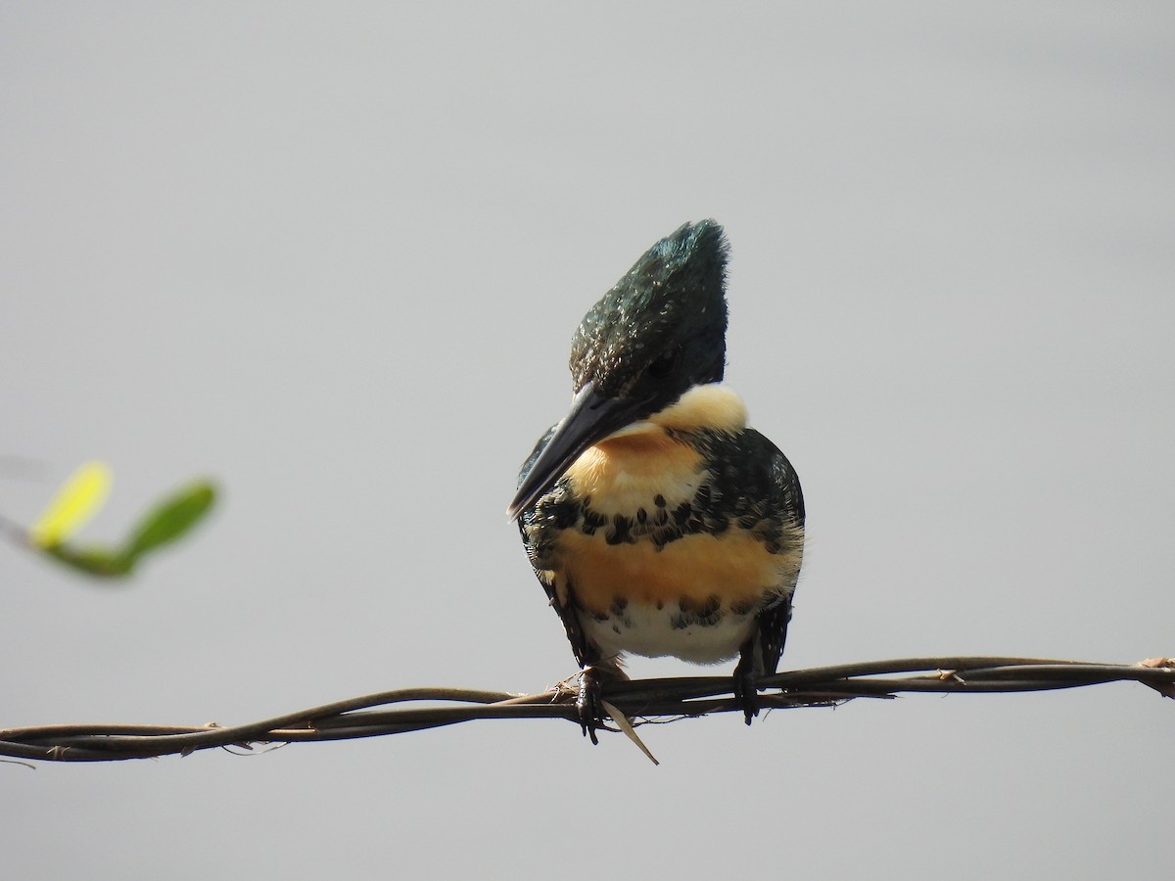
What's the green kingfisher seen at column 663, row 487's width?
~6.5 cm.
